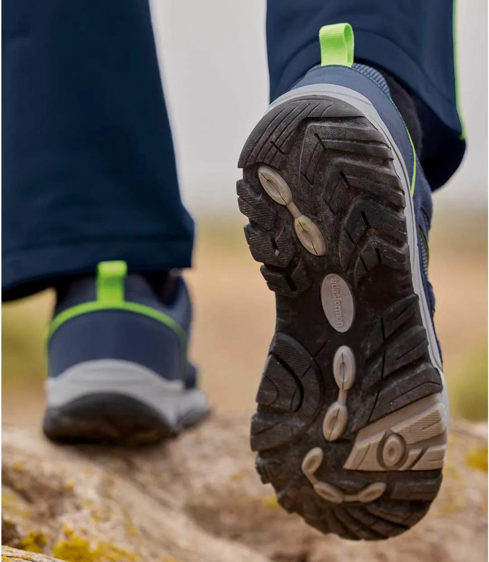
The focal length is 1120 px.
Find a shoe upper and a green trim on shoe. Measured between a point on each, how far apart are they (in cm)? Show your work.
Shoe upper: at (123, 323), depth ≈ 87.6 cm
Green trim on shoe: at (115, 301), depth ≈ 88.1 cm
Gap across the image ≈ 1.8 cm
Depth gap = 88.1 - 87.6 = 0.5 cm
Straight-line distance = √(gap across the image² + depth gap²) = √(1.8² + 0.5²) = 1.9 cm
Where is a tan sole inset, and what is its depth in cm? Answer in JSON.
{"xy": [403, 439], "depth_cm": 66.5}
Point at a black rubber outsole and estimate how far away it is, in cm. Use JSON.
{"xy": [308, 359], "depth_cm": 67.4}
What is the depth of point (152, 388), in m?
0.873
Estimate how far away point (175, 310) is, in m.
0.938
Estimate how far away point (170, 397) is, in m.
0.906
